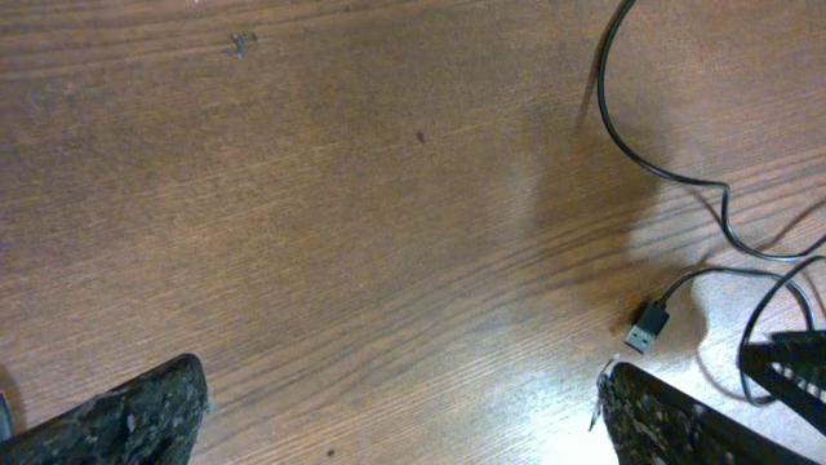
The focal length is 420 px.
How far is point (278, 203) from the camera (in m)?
0.19
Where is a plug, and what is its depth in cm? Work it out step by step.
Pixel: (647, 328)
Edge pixels: (633, 348), (664, 302)
Size in the image = sqrt((664 - 633)**2 + (348 - 302)**2) = 55 px
Actual size ~ 3.4 cm
Depth = focal length * actual size / size in the image = 420 * 3.4 / 55 = 26.0 cm
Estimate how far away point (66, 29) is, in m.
0.17
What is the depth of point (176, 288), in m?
0.18
